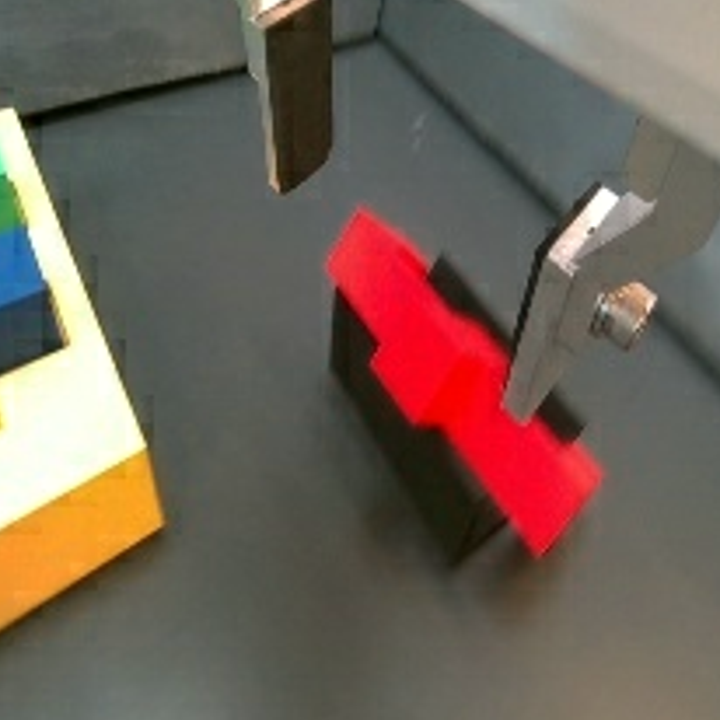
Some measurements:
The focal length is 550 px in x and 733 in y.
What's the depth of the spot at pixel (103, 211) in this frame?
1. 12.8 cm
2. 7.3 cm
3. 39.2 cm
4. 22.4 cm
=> 3. 39.2 cm
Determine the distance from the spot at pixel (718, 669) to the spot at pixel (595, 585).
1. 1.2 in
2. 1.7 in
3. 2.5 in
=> 3. 2.5 in
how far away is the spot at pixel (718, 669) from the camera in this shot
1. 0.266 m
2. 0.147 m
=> 1. 0.266 m
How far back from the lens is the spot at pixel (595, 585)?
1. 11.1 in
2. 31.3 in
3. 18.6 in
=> 1. 11.1 in
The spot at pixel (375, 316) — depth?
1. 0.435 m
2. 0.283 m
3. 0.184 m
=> 2. 0.283 m
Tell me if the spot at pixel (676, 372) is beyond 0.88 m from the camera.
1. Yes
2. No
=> 2. No
